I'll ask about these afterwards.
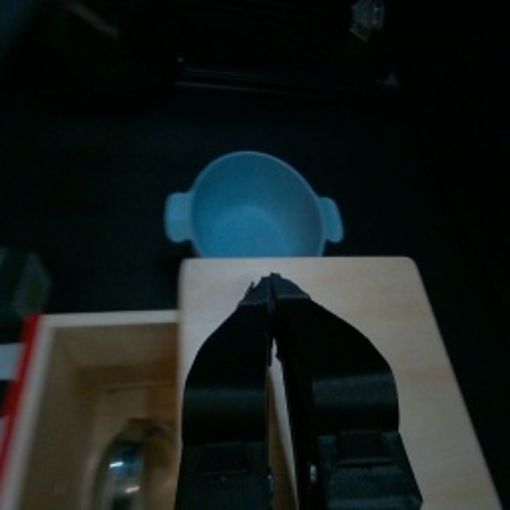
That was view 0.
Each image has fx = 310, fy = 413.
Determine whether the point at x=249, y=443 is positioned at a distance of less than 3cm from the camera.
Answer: No
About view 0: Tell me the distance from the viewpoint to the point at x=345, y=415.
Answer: About 7.1cm
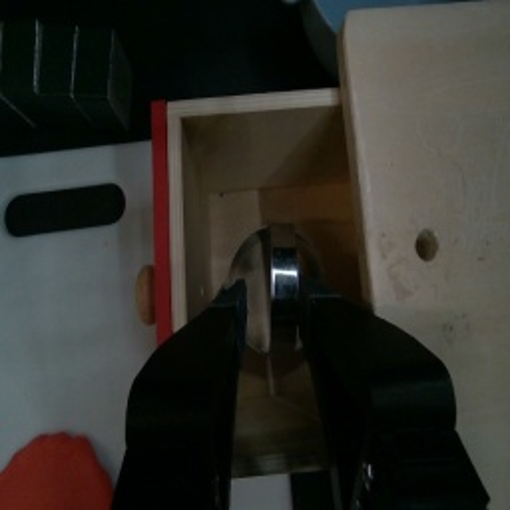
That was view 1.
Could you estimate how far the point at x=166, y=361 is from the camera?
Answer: About 8.1cm
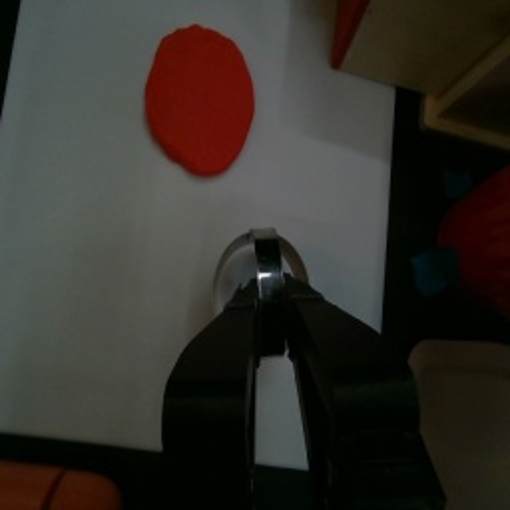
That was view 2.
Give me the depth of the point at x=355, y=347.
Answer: About 8.3cm
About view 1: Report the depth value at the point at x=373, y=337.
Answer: About 8.7cm
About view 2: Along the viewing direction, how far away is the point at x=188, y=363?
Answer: About 8.0cm
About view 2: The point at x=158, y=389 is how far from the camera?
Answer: About 20.5cm
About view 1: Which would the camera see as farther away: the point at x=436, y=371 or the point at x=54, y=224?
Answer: The point at x=54, y=224
